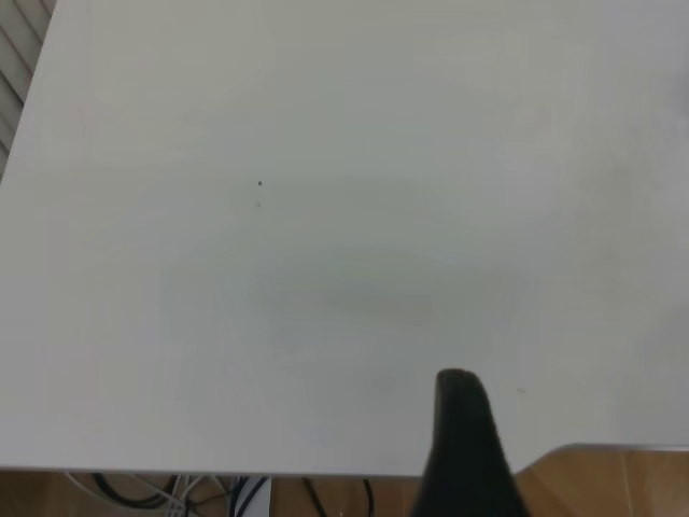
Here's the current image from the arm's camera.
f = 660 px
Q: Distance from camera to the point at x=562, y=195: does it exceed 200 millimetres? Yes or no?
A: yes
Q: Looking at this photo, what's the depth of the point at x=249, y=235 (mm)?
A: about 535 millimetres
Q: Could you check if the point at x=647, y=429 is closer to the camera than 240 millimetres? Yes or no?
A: no
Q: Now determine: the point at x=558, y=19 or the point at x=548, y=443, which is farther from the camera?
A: the point at x=558, y=19
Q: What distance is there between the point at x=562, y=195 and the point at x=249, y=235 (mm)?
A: about 258 millimetres
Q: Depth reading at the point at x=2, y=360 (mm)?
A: about 495 millimetres
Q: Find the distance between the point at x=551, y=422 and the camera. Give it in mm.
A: about 463 millimetres
